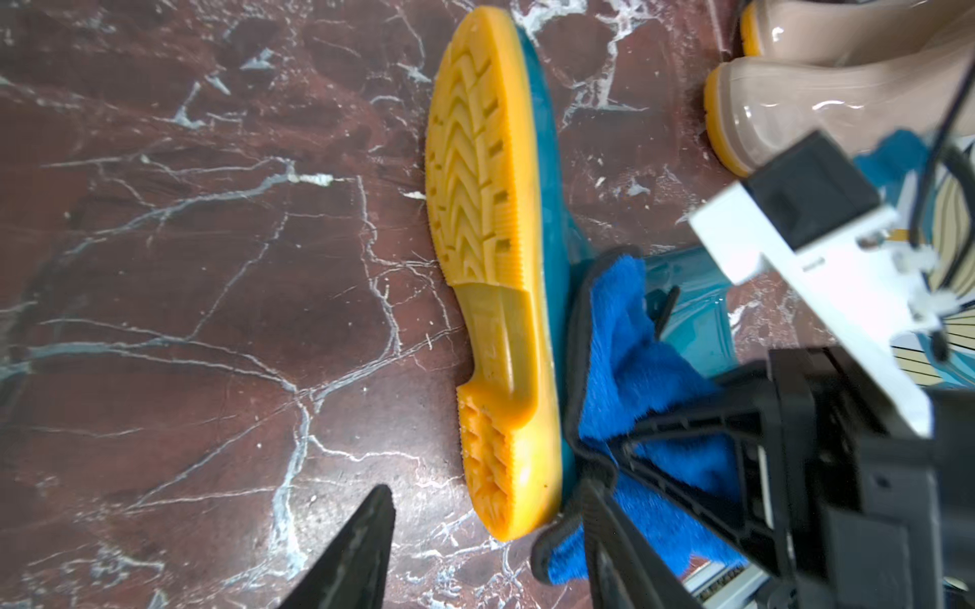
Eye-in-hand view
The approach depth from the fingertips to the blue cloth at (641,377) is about 2.5 inches.
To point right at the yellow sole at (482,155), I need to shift 0.1 inches to the left and 3.0 inches up.
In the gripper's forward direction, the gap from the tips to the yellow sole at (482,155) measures 3.7 inches.
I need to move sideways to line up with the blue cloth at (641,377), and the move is 2.8 inches to the right.
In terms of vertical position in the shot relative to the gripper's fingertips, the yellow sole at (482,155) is further up.
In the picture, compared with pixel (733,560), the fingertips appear higher.
